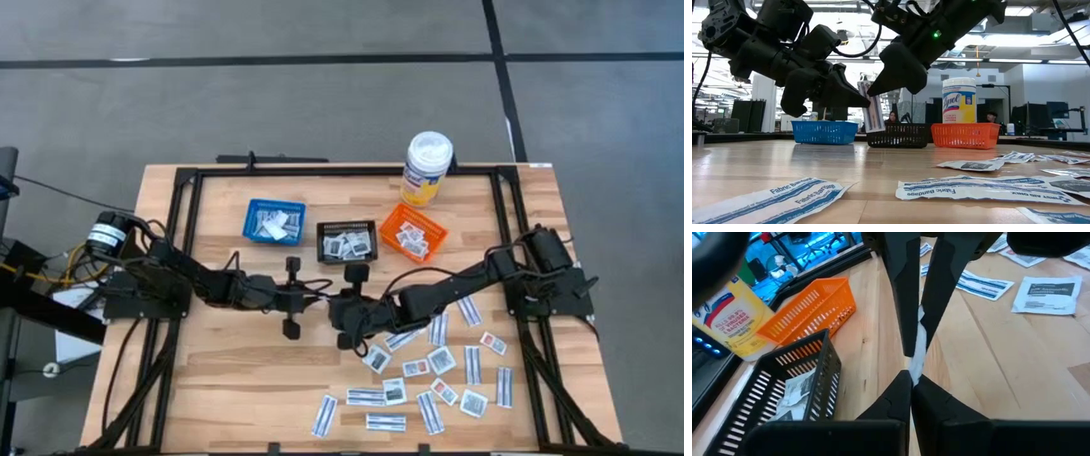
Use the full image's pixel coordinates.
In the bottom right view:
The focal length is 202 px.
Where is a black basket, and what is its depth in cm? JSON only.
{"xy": [791, 387], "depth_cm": 26.7}
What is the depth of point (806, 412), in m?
0.166
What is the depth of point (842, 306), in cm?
33.4
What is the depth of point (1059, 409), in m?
0.140
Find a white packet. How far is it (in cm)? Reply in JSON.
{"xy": [919, 350], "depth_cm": 9.7}
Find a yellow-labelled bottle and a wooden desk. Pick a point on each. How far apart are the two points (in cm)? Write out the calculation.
Yellow-labelled bottle: at (729, 319), depth ≈ 33.8 cm
Wooden desk: at (990, 369), depth ≈ 18.2 cm
Gap in the image plane ≈ 37.2 cm
Depth gap = 33.8 − 18.2 = 15.6 cm
Straight-line distance = √(gap in the image plane² + depth gap²) = √(37.2² + 15.6²) = 40.3 cm
